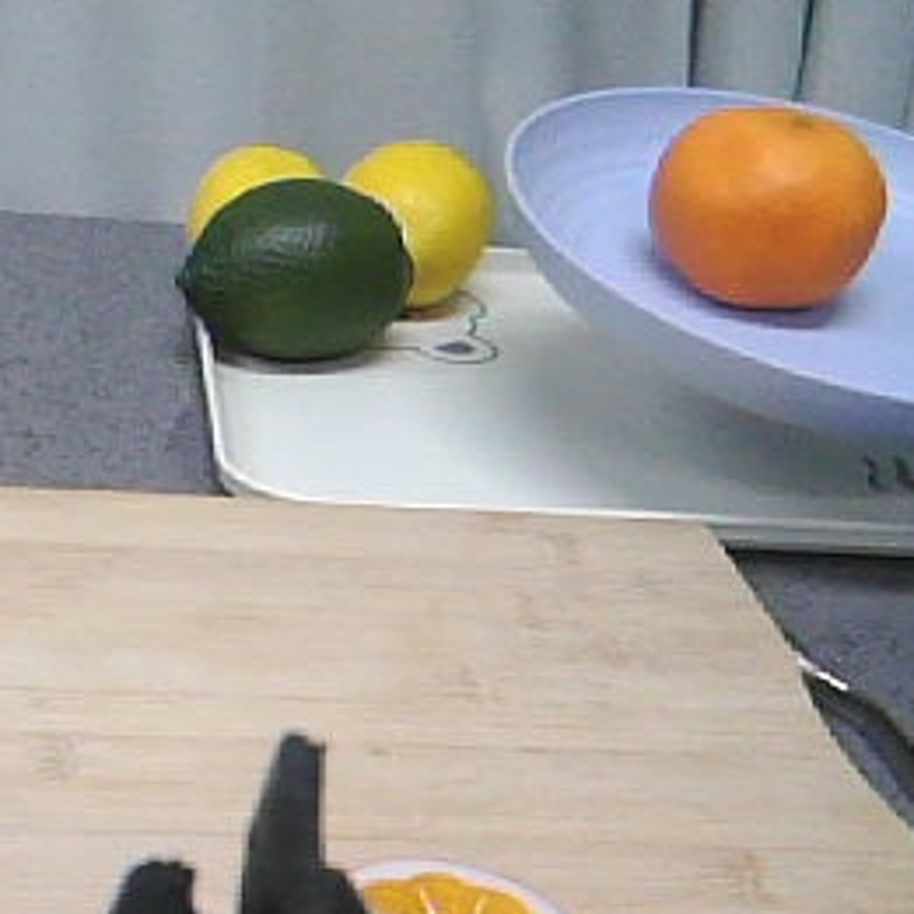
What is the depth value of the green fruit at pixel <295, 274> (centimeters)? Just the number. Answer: 62.0
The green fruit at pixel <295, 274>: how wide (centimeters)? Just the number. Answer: 8.6
